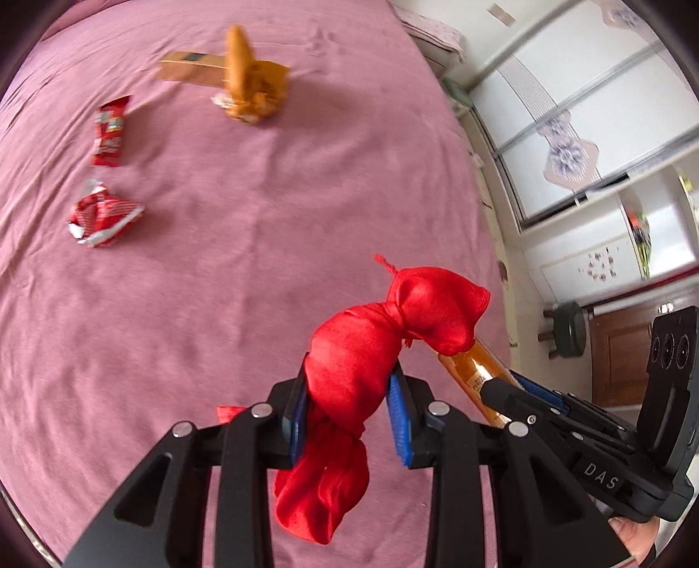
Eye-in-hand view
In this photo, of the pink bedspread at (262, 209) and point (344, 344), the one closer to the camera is point (344, 344).
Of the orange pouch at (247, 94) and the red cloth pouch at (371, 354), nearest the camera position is the red cloth pouch.
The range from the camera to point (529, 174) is 1156 millimeters.
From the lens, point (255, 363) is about 208 millimeters away.
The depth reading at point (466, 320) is 117 millimeters.
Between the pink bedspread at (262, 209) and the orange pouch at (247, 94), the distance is 138 millimeters.
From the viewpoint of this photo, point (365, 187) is 298 millimeters away.
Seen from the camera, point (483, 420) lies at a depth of 294 millimeters.
